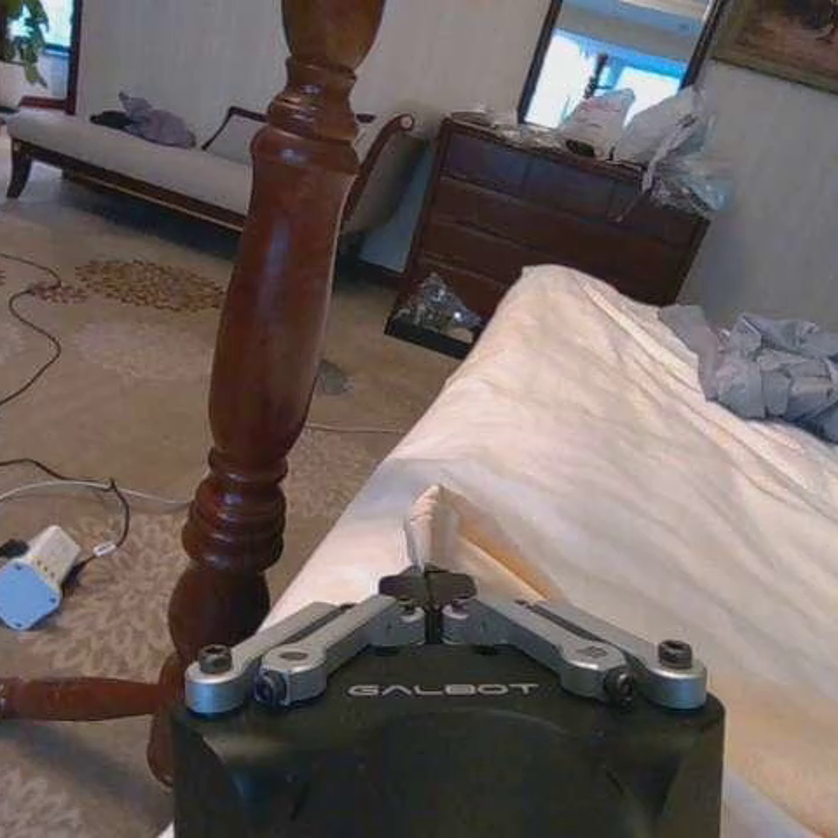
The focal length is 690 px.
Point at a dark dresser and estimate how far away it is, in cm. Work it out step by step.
Position in the image: (508, 208)
Opposite edges: (421, 212), (683, 280)
Span in pixels = √((683 − 421)² + (280 − 212)²) = 271 px
True span ≈ 114.0 cm
Depth = focal length × true span / span in pixels = 690 × 114.0 / 271 = 290.3 cm
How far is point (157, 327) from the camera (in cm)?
234.1
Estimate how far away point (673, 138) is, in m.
2.68
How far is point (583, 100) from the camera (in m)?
2.96
